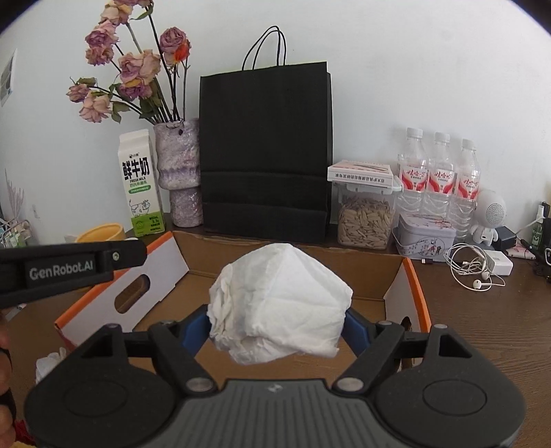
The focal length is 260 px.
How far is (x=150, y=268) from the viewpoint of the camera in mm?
310

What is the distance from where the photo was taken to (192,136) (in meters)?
0.465

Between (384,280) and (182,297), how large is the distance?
0.878 ft

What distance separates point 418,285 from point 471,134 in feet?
1.368

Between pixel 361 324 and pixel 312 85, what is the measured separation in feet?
1.275

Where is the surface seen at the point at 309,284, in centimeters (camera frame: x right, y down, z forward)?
(1.6, 1.7, 12.1)

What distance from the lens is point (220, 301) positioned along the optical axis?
12.3cm

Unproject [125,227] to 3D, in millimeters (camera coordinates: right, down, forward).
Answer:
(-523, -75, 777)

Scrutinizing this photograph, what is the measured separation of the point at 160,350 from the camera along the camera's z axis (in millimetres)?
70

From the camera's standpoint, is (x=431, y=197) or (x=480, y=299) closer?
(x=480, y=299)

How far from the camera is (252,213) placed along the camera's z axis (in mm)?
491

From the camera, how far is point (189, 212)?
544 millimetres

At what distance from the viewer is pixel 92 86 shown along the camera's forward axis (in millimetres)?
403

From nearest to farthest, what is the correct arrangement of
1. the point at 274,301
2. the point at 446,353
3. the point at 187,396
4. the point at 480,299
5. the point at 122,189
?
the point at 187,396 < the point at 446,353 < the point at 274,301 < the point at 480,299 < the point at 122,189

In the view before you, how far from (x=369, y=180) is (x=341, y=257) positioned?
135 millimetres

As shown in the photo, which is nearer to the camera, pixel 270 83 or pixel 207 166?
pixel 270 83

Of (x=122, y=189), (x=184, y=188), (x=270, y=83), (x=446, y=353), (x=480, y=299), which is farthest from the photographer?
(x=122, y=189)

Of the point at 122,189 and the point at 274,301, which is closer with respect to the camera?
the point at 274,301

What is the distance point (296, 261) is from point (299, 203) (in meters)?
0.343

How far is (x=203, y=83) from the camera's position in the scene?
40.6 cm

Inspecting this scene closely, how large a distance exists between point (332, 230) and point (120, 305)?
1.318ft

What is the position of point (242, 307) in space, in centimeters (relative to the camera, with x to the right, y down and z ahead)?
(-1.5, 2.7, 11.4)

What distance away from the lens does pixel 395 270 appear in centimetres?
28.9
